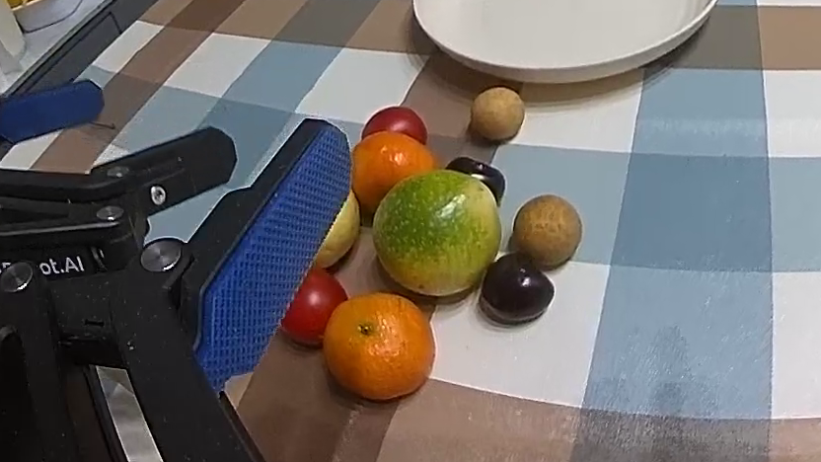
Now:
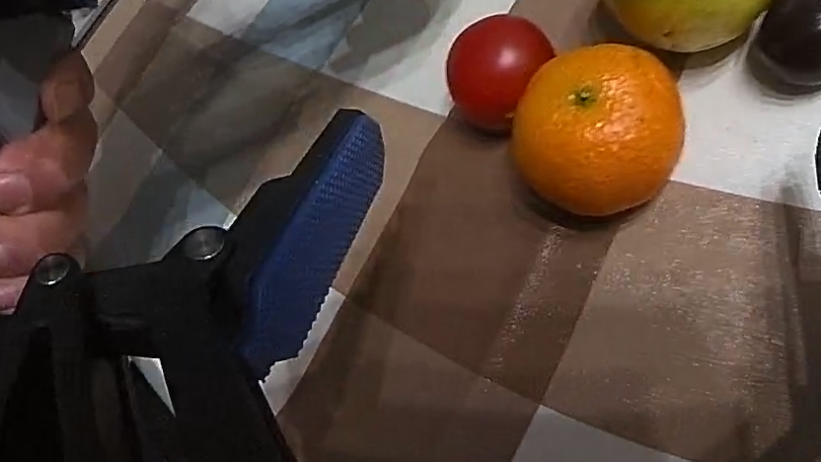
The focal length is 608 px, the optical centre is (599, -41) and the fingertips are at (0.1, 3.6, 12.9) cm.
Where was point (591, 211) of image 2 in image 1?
[378, 397]
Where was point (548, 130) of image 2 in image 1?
[345, 348]
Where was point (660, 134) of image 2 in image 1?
[416, 353]
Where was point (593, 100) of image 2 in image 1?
[372, 331]
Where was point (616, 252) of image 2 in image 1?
[396, 422]
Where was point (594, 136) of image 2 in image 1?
[374, 353]
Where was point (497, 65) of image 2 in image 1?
[308, 303]
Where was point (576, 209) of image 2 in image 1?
[368, 396]
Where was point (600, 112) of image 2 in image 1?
[377, 338]
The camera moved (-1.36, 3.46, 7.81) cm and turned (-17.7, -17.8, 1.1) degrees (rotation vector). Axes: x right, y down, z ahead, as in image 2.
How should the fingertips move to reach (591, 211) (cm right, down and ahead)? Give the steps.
Match in image 1: (378, 397)
Lens distortion: too large to triangulate
Estimated depth ≈ 12.4 cm
Right of the camera ≈ -0.2 cm
Down from the camera ≈ 5.5 cm
From the fingertips = (right, down, depth) - fingertips = (-0.2, 5.5, 12.4) - (0.1, 3.6, 12.9) = (-0.3, 1.9, -0.5) cm
Between the fingers? maybe
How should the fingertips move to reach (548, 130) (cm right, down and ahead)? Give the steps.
Match in image 1: (345, 348)
Lens distortion: too large to triangulate
Estimated depth ≈ 12.4 cm
Right of the camera = (x - centre x) × depth / focal length = (548 - 599) × 12.4 / 608 = -1.0 cm
Down from the camera = (y - centre y) × depth / focal length = (130 - (-41)) × 12.4 / 608 = 3.5 cm
From the fingertips = (right, down, depth) - fingertips = (-1.0, 3.5, 12.4) - (0.1, 3.6, 12.9) = (-1.1, -0.1, -0.5) cm
Between the fingers? yes
